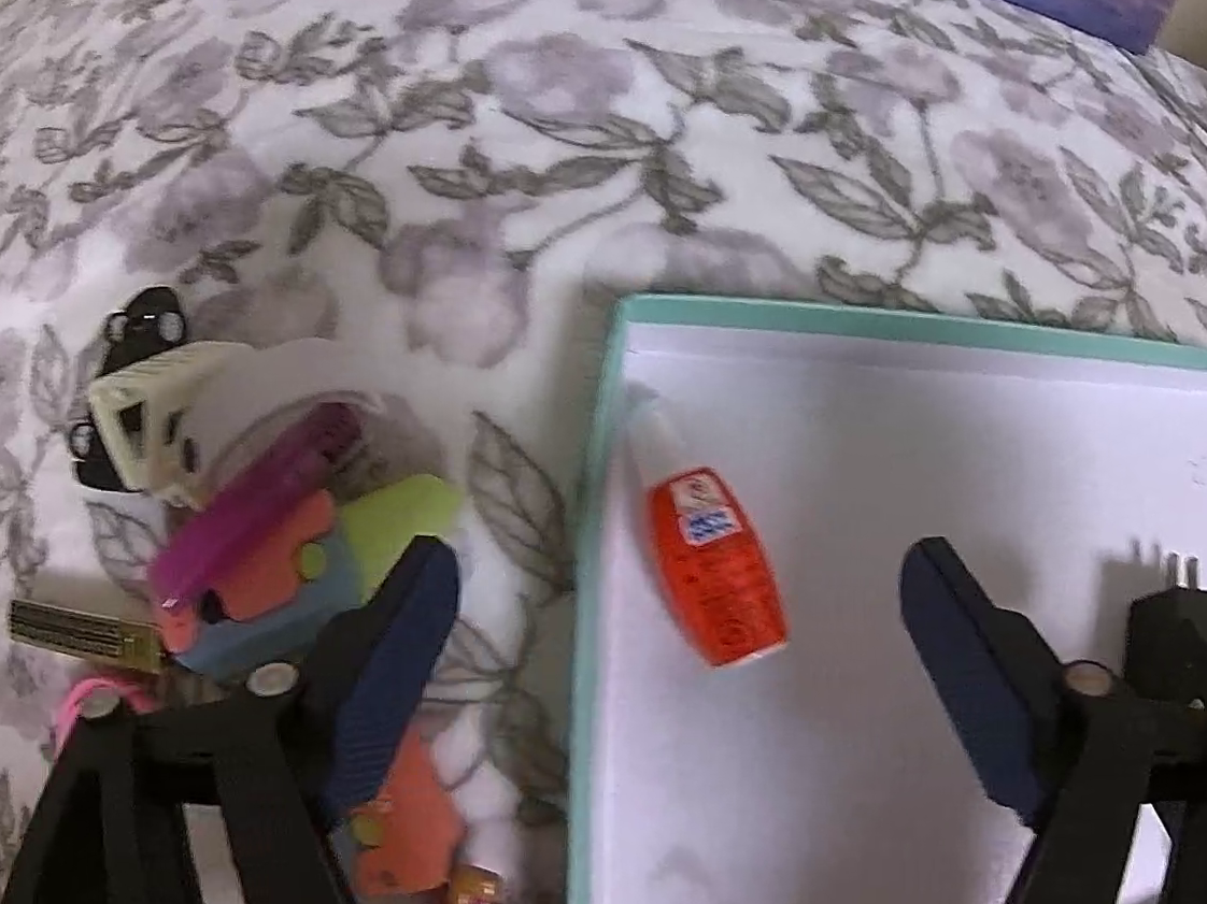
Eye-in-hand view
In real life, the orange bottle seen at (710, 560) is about 7.5 centimetres long.
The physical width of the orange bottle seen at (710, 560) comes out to 2.6 centimetres.
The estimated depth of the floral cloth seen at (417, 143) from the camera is 23.6 centimetres.
